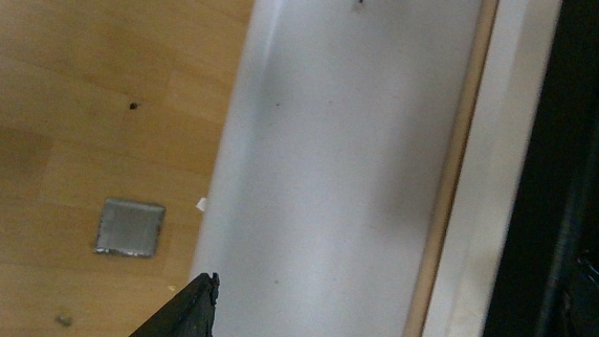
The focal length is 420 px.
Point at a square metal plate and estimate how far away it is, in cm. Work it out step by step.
Location: (129, 229)
Edge pixels: (125, 255), (134, 201)
Size in pixels = √((134 - 125)² + (255 - 201)²) = 55 px
Real size ≈ 11.5 cm
Distance from the camera = focal length × real size / size in pixels = 420 × 11.5 / 55 = 87.8 cm
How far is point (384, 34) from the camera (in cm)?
26.9
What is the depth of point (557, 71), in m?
0.100
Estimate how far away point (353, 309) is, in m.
0.275
